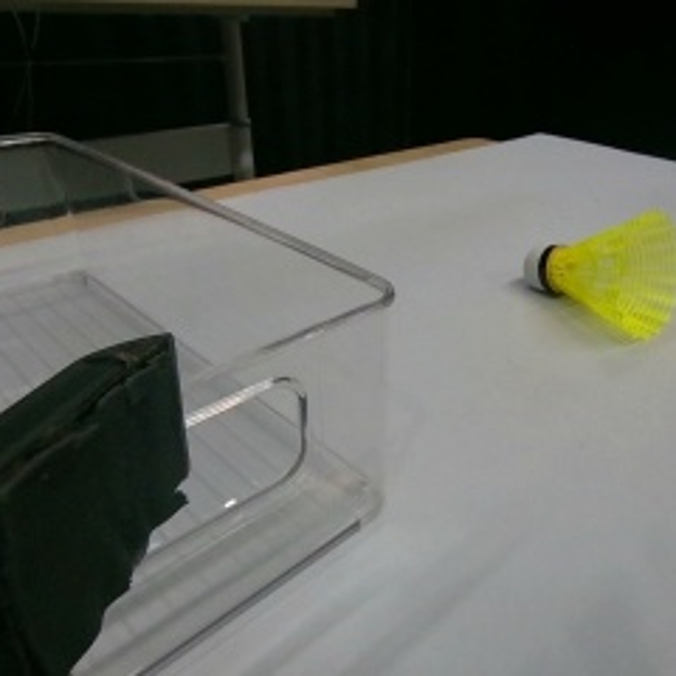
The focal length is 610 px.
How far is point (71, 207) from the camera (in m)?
0.321
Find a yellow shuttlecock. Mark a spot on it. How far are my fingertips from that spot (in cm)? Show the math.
Where the fingertips would meet: pixel (483, 373), depth ~ 11.2 cm
Yellow shuttlecock: pixel (615, 271), depth ~ 30.9 cm
Ahead = object depth - fingertip depth = 30.9 - 11.2 = 19.7 cm
Right of the fingertips ~ 8.6 cm
Down from the fingertips ~ -4.0 cm
Straight-line distance = sqrt(ahead**2 + right**2 + down**2) = sqrt(19.7**2 + 8.6**2 + (-4.0)**2) = 21.9 cm
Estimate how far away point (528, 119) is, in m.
1.236
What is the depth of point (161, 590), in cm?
14.1
